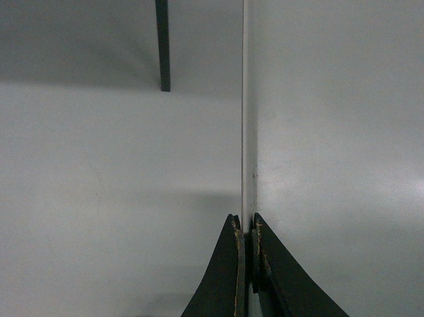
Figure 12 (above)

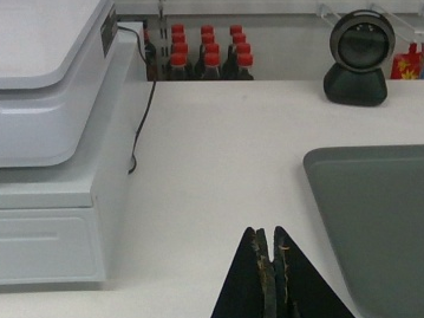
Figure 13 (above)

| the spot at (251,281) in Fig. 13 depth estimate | 0.08 meters |
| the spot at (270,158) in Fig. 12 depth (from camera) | 0.11 meters |
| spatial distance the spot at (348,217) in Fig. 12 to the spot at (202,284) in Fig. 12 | 0.07 meters |
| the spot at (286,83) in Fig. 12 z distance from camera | 0.12 meters |
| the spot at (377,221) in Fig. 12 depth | 0.11 meters |
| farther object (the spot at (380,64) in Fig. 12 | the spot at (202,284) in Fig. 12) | the spot at (380,64) in Fig. 12 |
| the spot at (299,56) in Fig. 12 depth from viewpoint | 0.13 meters |
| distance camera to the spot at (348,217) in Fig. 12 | 0.11 meters |
